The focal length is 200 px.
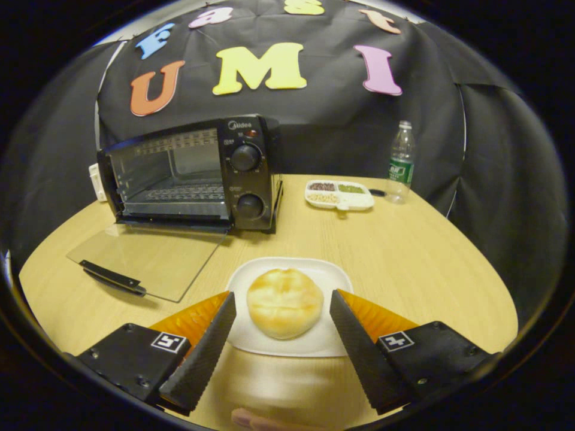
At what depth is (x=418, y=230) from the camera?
341mm

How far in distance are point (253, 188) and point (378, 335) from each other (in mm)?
243

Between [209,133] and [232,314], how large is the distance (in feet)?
0.826

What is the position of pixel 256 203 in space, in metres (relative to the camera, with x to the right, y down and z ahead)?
(-0.045, -0.019, 0.274)

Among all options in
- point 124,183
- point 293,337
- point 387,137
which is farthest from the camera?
point 387,137

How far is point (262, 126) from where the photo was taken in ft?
0.724

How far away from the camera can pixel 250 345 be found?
14.9cm

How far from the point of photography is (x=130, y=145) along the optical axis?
0.225 meters

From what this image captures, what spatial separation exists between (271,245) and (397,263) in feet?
0.690

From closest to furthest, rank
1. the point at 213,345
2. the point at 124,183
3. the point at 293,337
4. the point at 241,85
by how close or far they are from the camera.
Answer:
1. the point at 213,345
2. the point at 293,337
3. the point at 124,183
4. the point at 241,85

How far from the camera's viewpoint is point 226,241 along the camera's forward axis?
0.319m

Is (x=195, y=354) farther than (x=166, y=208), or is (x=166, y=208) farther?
(x=166, y=208)

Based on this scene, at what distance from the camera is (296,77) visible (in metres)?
0.513

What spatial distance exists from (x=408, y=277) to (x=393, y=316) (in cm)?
17.7

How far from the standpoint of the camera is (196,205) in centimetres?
30.2

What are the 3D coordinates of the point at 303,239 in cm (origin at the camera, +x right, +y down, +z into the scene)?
(2.9, 4.8, 33.0)

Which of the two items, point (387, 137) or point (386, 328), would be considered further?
point (387, 137)

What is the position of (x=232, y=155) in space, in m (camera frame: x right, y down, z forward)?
(-0.070, -0.089, 0.232)

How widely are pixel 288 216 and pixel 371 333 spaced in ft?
1.095

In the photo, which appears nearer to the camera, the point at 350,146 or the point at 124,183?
the point at 124,183

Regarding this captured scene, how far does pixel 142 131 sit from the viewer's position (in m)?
0.547

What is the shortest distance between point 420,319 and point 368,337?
6.51 inches

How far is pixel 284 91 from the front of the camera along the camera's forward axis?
0.541 m
